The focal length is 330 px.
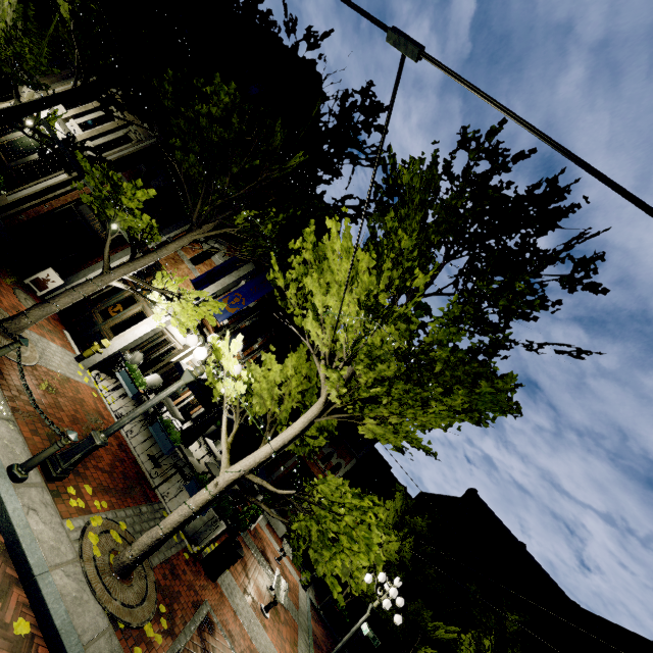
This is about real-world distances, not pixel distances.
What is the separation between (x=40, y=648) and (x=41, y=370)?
5543 mm

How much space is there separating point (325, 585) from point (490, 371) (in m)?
24.9

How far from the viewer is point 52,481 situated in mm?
5258

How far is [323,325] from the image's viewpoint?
20.5ft

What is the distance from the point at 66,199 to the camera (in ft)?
40.3

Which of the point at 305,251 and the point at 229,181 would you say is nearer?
the point at 305,251

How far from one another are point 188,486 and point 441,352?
7.17 meters

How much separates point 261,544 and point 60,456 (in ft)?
41.5

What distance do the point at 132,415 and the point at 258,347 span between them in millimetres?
11901

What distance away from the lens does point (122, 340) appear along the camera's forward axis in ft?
33.0

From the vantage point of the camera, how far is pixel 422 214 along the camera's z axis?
217 inches

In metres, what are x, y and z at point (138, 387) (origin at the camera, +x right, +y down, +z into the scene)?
(-5.34, 1.72, 9.27)

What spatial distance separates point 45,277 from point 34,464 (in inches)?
310

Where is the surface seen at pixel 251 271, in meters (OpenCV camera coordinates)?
(-2.65, -1.93, 11.52)

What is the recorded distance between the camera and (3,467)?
14.9ft

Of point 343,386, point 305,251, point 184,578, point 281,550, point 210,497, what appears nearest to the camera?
point 343,386

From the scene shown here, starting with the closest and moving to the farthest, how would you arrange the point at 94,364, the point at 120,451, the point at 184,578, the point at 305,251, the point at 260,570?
the point at 305,251 → the point at 184,578 → the point at 120,451 → the point at 94,364 → the point at 260,570

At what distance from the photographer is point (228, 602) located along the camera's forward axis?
8133 mm

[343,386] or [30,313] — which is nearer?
[343,386]

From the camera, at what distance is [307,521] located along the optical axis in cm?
514

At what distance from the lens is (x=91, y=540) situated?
5.16 m

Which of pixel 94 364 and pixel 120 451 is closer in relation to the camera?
pixel 120 451

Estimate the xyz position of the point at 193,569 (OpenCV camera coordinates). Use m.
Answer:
(-3.11, 5.68, 7.62)
